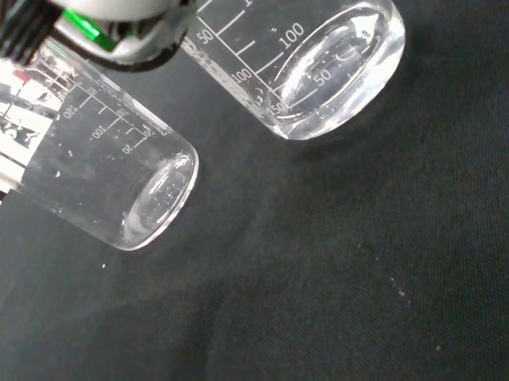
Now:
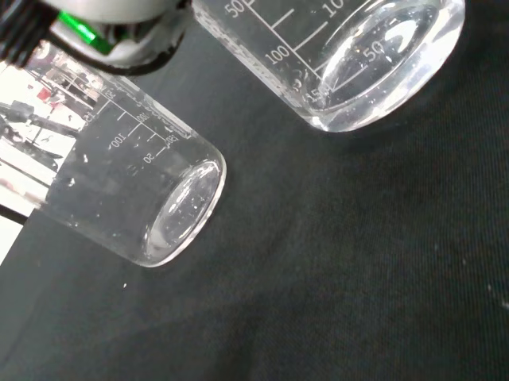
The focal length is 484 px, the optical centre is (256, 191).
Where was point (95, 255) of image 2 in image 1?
[75, 236]
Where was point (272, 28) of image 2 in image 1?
[237, 54]
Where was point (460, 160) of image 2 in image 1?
[385, 175]
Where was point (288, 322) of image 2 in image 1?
[243, 302]
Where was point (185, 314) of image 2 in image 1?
[158, 293]
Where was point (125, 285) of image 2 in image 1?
[104, 265]
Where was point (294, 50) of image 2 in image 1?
[256, 73]
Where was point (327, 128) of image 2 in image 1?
[286, 136]
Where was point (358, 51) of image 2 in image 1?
[309, 76]
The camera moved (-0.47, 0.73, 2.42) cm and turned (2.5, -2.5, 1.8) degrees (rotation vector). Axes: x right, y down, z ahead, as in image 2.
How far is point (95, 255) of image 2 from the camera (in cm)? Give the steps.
Match in image 1: (75, 236)
Lens distortion: small
Without the rotation = (75, 236) rotated by (-2.5, 2.5, -1.8) degrees = (100, 262)
Shift in y = 262 - 255 = 7 px, too small to triangulate
Depth by eye ~ 28.4 cm
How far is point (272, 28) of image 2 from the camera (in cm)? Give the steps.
Match in image 1: (237, 54)
Lens distortion: small
Without the rotation = (237, 54) rotated by (-2.5, 2.5, -1.8) degrees = (254, 77)
Shift in y = 77 - 28 = 49 px
Pixels from centre = 77 - 191 = -114 px
Depth = (focal length * move down - pixels from centre * move ahead) / shift = (484 * 0.73 - (-114) * 2.42) / 49 = (353.32 - (-275.88)) / 49 = 629.2 / 49 = 12.8 cm
